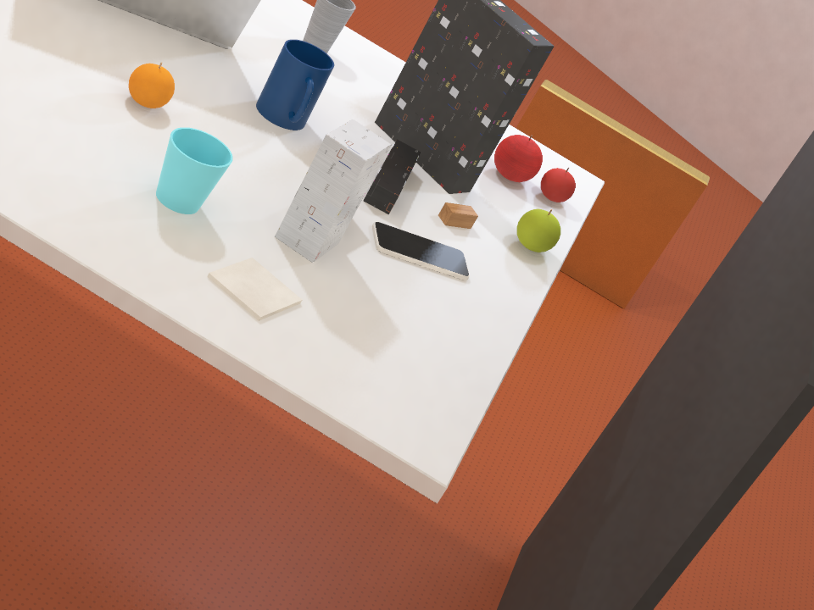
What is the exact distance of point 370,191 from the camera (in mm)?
2272

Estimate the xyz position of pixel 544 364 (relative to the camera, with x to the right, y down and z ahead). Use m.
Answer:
(0.351, 0.152, 3.818)

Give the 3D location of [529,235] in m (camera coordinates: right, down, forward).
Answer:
(0.194, -0.111, 2.374)

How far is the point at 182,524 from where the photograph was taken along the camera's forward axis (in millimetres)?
2751

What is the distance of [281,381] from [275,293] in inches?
6.89

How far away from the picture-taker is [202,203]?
6.655ft

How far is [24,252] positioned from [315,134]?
1.055 m

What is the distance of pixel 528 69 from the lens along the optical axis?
7.658 feet

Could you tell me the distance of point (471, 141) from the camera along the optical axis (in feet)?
7.858

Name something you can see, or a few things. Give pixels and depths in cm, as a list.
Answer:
- tile (254, 288): 194.3 cm
- box (392, 177): 230.6 cm

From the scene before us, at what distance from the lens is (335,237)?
210.2cm

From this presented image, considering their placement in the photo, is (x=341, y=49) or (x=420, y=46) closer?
(x=420, y=46)

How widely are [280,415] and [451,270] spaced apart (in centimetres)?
102.4

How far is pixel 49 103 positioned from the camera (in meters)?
2.088

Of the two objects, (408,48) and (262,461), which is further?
(408,48)

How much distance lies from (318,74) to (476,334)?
0.498 meters

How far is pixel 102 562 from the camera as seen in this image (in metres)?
2.587

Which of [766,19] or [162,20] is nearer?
[162,20]
